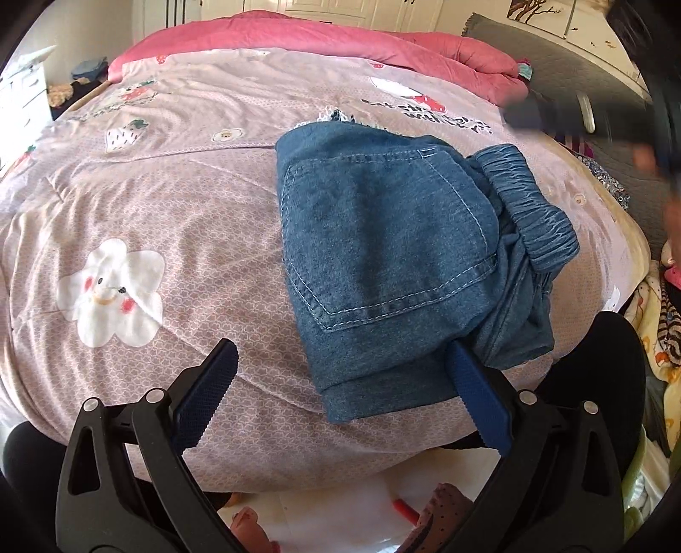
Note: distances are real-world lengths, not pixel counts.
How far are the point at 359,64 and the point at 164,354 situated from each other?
688 mm

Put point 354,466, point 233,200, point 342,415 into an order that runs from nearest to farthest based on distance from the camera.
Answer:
point 342,415
point 354,466
point 233,200

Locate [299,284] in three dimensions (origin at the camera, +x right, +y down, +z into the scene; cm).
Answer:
(-1.8, 0.6, 11.7)

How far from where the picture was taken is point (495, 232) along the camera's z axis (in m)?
0.109

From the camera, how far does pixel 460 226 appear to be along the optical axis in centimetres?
11.3

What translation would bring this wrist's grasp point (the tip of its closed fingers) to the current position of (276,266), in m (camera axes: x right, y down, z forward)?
(-0.035, -0.038, 0.014)

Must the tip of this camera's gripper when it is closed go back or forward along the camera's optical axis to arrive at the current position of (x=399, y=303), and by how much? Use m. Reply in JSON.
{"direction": "back", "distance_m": 0.026}

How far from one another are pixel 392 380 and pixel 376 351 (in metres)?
0.015

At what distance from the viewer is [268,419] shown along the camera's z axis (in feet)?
0.365

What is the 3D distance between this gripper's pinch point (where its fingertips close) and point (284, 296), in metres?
0.036

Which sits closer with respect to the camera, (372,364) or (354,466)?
(372,364)

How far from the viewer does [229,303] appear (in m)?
0.129

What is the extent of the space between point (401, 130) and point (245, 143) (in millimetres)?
196

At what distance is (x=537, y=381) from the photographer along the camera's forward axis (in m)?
0.174

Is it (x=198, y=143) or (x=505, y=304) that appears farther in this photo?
(x=198, y=143)

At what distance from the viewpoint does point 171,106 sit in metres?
0.262

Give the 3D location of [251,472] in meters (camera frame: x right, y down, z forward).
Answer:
(-0.050, 0.113, 0.109)

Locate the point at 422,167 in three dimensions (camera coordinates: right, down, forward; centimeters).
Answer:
(4.6, -5.8, 13.3)

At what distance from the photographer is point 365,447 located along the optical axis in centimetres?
12.3

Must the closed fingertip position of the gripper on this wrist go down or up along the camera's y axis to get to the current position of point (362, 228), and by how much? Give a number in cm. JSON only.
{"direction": "up", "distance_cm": 5.5}

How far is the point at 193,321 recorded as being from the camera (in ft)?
0.396

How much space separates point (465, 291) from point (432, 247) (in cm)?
2.5

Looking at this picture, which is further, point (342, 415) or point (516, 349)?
point (516, 349)

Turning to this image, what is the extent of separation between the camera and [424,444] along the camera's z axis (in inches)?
5.49

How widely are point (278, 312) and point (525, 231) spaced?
0.136 m

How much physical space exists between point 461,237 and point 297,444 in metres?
0.131

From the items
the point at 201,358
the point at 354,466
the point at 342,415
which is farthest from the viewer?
the point at 354,466
